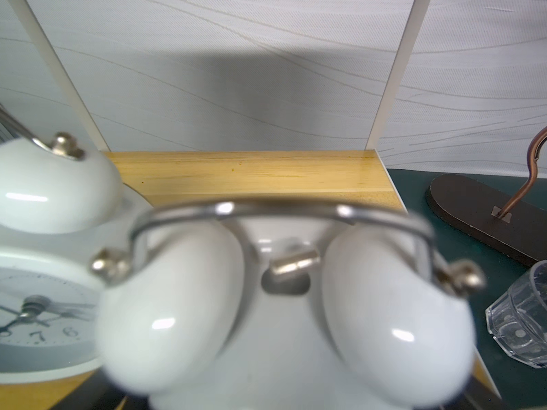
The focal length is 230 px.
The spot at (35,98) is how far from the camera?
approx. 43.5 cm
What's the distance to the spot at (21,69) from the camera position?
approx. 39.9 cm
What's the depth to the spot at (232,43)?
approx. 35.6 cm
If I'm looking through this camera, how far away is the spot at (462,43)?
approx. 33.6 cm
